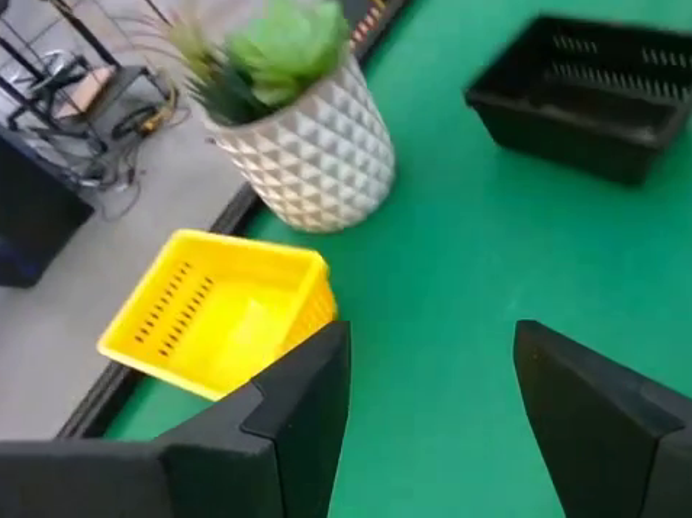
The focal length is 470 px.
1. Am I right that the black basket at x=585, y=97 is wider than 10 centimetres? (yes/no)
Yes.
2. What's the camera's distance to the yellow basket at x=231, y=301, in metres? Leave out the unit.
0.408
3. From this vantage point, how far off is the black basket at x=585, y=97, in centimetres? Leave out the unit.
41.4
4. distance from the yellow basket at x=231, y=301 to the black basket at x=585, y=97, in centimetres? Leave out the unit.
35.9
